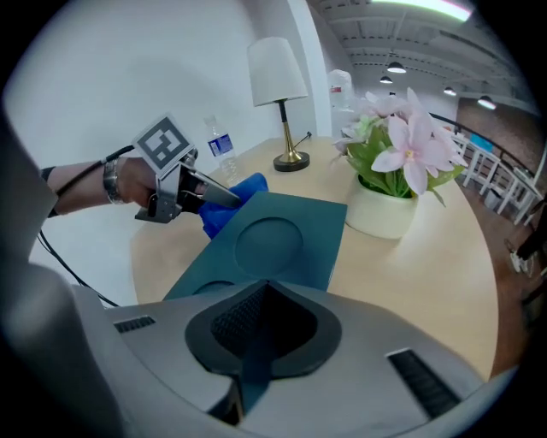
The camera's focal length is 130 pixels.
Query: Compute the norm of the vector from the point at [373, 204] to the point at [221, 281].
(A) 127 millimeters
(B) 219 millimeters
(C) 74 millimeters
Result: (B) 219 millimeters
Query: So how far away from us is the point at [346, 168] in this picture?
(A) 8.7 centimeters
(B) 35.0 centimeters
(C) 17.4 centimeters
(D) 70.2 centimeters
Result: (B) 35.0 centimeters
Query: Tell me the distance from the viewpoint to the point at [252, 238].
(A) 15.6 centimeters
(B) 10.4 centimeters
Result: (A) 15.6 centimeters
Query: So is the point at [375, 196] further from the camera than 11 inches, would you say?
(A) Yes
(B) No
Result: (B) No
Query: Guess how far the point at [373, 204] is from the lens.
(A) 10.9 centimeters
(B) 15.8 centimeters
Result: (B) 15.8 centimeters
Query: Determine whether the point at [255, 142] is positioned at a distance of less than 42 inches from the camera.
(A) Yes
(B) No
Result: (A) Yes
